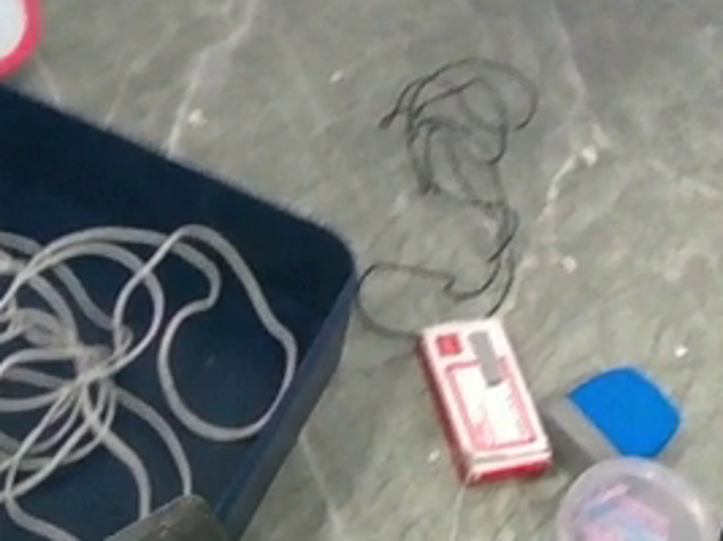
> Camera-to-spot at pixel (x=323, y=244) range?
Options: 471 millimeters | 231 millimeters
471 millimeters
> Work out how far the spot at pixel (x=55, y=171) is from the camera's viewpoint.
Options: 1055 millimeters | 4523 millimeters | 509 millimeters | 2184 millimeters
509 millimeters
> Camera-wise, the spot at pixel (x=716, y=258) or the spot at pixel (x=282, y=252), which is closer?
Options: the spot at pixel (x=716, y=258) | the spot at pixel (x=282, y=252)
the spot at pixel (x=282, y=252)
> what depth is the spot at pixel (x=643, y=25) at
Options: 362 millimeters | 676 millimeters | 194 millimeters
676 millimeters
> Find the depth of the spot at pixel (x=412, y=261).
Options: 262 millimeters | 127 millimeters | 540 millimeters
540 millimeters
